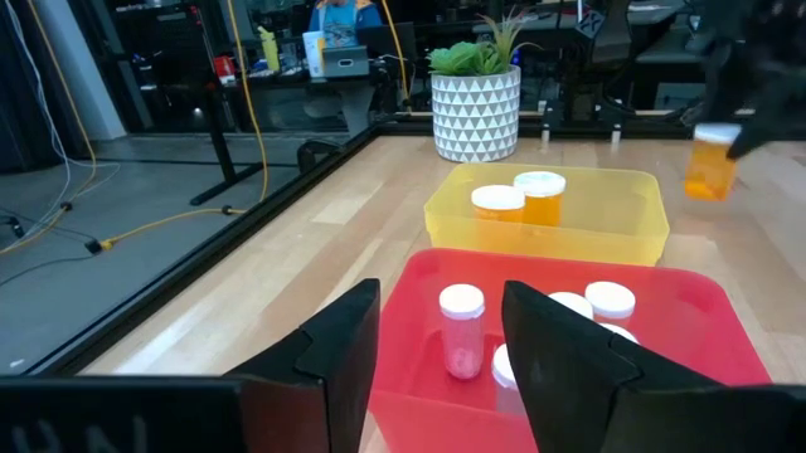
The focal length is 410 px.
Q: How far into the scene is the yellow bin, counting from the camera? Round it.
A: Approximately 40 cm
Q: How far into the scene is the white cap located at (460, 296), counting from the camera? Round it.
A: Approximately 25 cm
Q: Can you estimate how far the yellow bin located at (597, 209) is from the white cap located at (460, 296)? Round it.
A: Approximately 23 cm
Q: With the gripper opened to 6.1 cm, will the white cap located at (460, 296) fit between the fingers? Answer yes or no.
A: Yes
